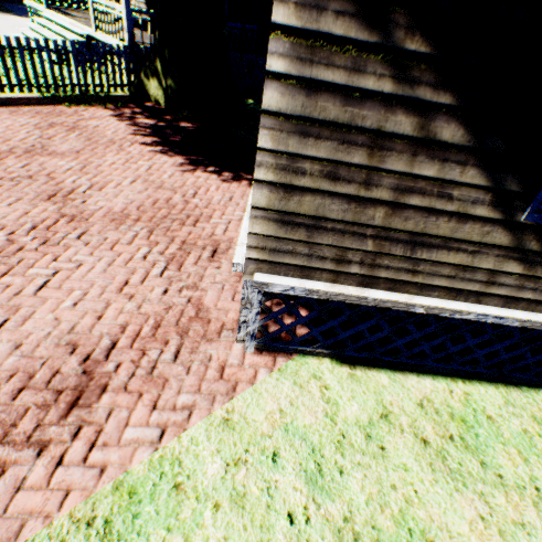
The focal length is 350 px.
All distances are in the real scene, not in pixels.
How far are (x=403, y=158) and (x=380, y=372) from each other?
7.70ft

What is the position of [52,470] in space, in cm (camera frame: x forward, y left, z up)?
(270, 159, -146)

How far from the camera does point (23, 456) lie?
275 cm

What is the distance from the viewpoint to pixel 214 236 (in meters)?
5.41

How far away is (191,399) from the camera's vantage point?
327cm

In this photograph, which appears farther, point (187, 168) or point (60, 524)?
point (187, 168)

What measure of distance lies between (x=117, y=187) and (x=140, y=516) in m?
5.14

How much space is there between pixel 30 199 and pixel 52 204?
0.36 m

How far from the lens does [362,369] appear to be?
379 centimetres

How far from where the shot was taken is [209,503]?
2638mm

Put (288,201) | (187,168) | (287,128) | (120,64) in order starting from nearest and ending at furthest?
(287,128), (288,201), (187,168), (120,64)

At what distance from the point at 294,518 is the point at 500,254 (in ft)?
8.65

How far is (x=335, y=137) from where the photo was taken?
2372mm

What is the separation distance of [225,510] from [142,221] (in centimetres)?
413

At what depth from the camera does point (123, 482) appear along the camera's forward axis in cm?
268

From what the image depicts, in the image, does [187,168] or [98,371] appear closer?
[98,371]

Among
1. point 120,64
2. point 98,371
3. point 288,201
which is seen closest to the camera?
point 288,201

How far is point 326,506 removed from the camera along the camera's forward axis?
2.71 metres

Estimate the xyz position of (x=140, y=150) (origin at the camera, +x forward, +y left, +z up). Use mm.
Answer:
(7602, 2716, 2548)

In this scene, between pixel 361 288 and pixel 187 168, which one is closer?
pixel 361 288

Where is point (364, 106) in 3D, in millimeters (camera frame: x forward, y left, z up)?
(2240, -613, 1065)

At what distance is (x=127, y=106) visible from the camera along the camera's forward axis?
9876 millimetres

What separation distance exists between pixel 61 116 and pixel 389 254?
8.82m
